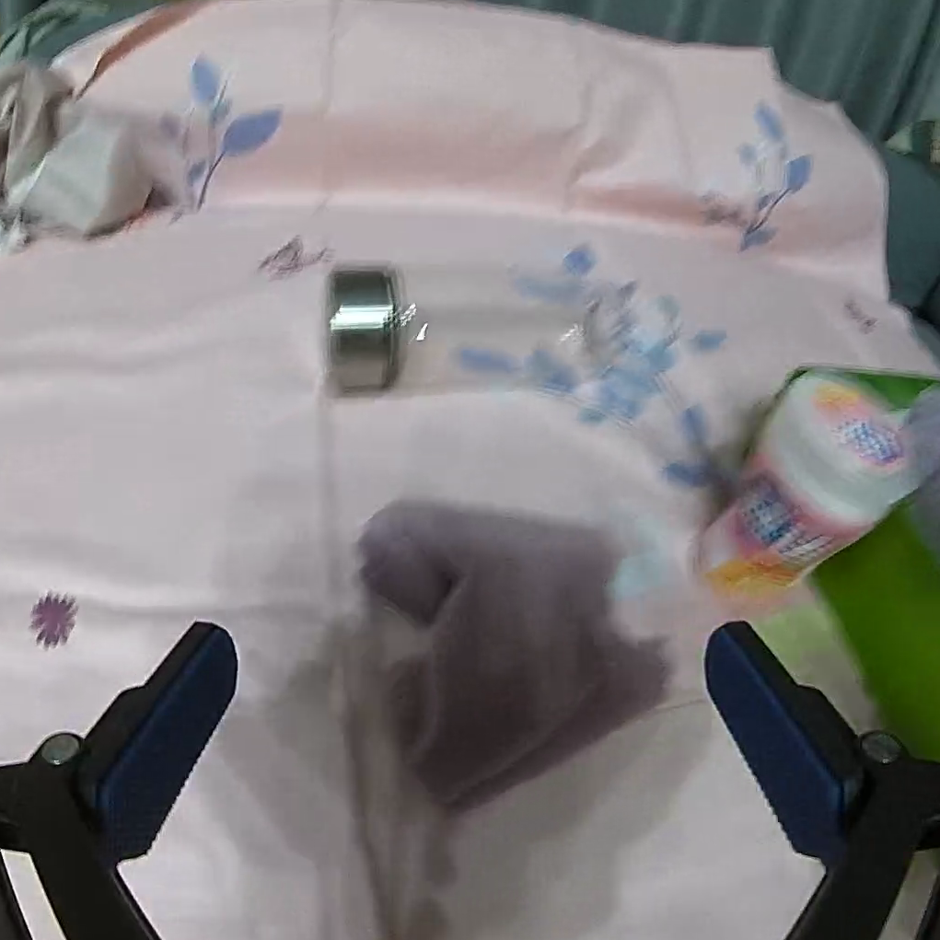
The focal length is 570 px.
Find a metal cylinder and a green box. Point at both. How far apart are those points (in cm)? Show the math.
Metal cylinder: at (365, 330), depth ≈ 25.6 cm
Green box: at (927, 629), depth ≈ 18.0 cm
Gap in the image plane ≈ 28.2 cm
Depth gap = 25.6 - 18.0 = 7.6 cm
Straight-line distance = sqrt(gap in the image plane^2 + depth gap^2) = sqrt(28.2^2 + 7.6^2) = 29.2 cm
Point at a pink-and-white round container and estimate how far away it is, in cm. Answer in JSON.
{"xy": [807, 481], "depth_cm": 17.8}
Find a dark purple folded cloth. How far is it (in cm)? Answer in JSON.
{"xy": [503, 648], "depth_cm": 17.6}
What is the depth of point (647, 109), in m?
0.48
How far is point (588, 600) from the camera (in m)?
0.20
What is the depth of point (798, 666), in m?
0.22
